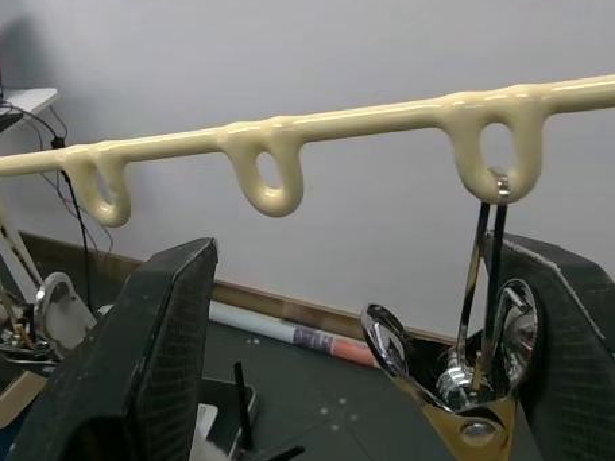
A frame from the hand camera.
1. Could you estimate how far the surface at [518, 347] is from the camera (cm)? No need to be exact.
about 9 cm
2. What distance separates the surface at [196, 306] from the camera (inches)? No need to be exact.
about 4 in
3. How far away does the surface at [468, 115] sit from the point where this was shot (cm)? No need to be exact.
about 10 cm
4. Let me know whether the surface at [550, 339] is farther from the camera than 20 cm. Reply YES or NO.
NO
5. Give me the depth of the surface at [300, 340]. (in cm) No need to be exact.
about 114 cm
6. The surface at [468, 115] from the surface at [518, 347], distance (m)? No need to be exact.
about 0.04 m
